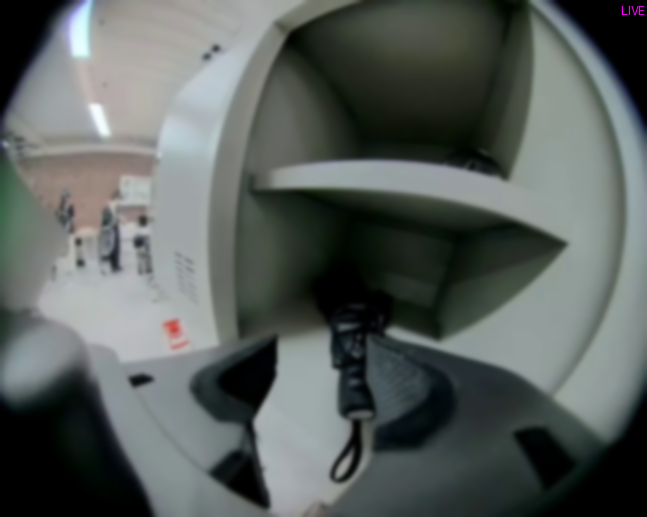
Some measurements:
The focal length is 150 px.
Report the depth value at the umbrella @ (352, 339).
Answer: 0.16 metres
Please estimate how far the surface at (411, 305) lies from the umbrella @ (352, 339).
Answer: 0.30 metres
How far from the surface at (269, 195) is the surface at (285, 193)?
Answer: 0.03 metres
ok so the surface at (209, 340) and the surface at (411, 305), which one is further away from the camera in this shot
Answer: the surface at (411, 305)
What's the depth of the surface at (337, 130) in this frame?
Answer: 0.26 metres
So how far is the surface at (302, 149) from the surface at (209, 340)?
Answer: 0.31 metres
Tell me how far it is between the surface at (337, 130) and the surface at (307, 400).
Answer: 0.43 metres
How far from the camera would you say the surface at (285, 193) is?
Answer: 0.21 metres
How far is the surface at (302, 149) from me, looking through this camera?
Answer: 0.20 metres
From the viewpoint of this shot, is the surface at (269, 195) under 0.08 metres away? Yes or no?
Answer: no
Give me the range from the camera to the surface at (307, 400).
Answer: 0.12 metres
